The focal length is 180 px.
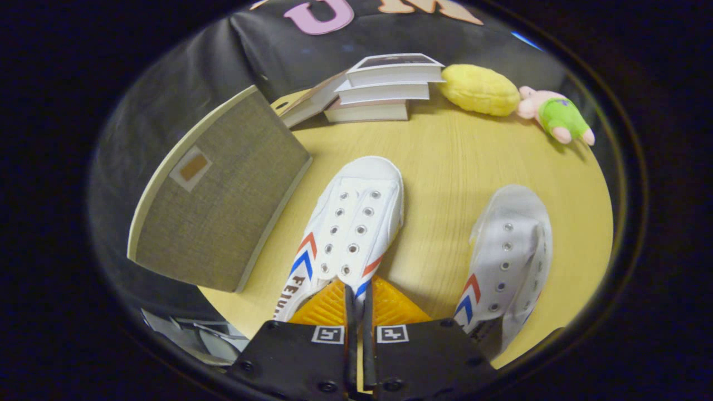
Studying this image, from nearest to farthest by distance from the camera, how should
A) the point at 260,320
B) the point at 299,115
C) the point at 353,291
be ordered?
1. the point at 353,291
2. the point at 260,320
3. the point at 299,115

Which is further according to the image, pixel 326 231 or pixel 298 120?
pixel 298 120

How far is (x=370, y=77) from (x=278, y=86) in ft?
2.79

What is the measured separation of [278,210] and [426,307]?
9.23 inches

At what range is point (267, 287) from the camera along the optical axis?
0.19 m

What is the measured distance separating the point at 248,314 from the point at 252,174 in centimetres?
22.3

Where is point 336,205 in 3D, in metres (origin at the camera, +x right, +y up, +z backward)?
(-0.023, 0.002, -0.164)

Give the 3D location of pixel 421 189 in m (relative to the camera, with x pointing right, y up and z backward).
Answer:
(0.069, 0.024, -0.202)

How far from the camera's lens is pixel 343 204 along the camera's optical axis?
162mm

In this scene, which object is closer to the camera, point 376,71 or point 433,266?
point 433,266

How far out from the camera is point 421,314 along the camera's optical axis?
85 mm

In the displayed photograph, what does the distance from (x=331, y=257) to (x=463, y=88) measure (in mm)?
330

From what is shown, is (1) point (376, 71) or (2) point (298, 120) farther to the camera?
(2) point (298, 120)

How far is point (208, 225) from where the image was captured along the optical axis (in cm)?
15.1

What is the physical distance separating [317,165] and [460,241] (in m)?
0.24

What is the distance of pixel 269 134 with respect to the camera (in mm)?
202

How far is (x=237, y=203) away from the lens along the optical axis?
0.606 feet

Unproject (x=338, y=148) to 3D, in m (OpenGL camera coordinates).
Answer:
(-0.038, 0.114, -0.291)

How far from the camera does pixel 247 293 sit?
19.5cm

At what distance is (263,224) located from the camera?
0.749ft

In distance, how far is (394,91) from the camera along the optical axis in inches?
9.49

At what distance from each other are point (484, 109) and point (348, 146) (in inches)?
10.04

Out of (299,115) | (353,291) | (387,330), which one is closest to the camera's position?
(387,330)
